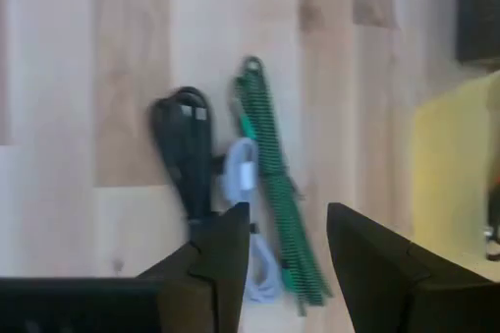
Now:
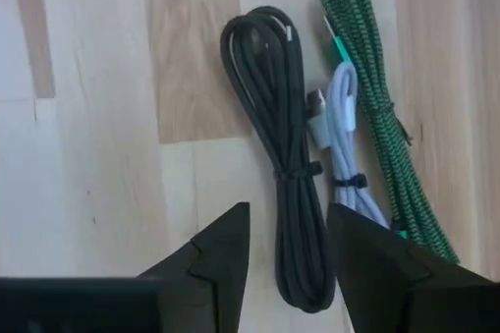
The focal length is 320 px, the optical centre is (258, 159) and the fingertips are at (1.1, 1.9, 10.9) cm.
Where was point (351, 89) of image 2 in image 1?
[249, 156]
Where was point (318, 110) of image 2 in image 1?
[226, 169]
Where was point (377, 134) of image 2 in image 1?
[272, 191]
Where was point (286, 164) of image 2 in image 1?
[191, 213]
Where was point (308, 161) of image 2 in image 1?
[212, 210]
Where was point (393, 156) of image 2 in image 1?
[284, 210]
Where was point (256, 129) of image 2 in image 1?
[172, 179]
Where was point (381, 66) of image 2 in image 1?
[277, 138]
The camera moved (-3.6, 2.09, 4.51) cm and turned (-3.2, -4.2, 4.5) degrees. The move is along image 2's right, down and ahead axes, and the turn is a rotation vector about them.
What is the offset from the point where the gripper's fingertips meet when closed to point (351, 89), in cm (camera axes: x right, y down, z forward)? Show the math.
Same point in image 1: (249, 156)
Lens distortion: small
Corrected for the turn = (249, 156) rotated by (3.2, 4.2, -4.5) degrees = (272, 138)
Disparity in x = 272 - 351 = -79 px
Pixels from centre = 272 - 258 = 14 px
Depth = (focal length · move right - pixels from centre · move ahead) / disparity = (320 · (-3.6) - 14 · 4.51) / (-79) = (-1152 - 63.14) / (-79) = -1215.14 / (-79) = 15.4 cm
Right of the camera = (x - centre x) · depth / focal length = (351 - 258) · 15.4 / 320 = 4.5 cm
Down from the camera = (y - centre y) · depth / focal length = (89 - 159) · 15.4 / 320 = -3.4 cm
Offset = (right, down, depth) - fingertips = (4.5, -3.4, 15.4) - (1.1, 1.9, 10.9) = (3.4, -5.3, 4.5) cm
Would the fingertips close on that exact spot? no
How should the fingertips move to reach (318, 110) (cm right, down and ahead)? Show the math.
Same point in image 1: (226, 169)
Lens distortion: small
Corrected for the turn = (226, 169) rotated by (3.2, 4.2, -4.5) degrees = (250, 153)
Disparity in x = 250 - 318 = -68 px
Pixels from centre = 250 - 258 = -8 px
Depth = (focal length · move right - pixels from centre · move ahead) / disparity = (320 · (-3.6) - (-8) · 4.51) / (-68) = (-1152 - (-36.08)) / (-68) = -1115.92 / (-68) = 16.4 cm
Right of the camera = (x - centre x) · depth / focal length = (318 - 258) · 16.4 / 320 = 3.1 cm
Down from the camera = (y - centre y) · depth / focal length = (110 - 159) · 16.4 / 320 = -2.5 cm
Offset = (right, down, depth) - fingertips = (3.1, -2.5, 16.4) - (1.1, 1.9, 10.9) = (2.0, -4.4, 5.5) cm
Would the fingertips close on that exact spot? no
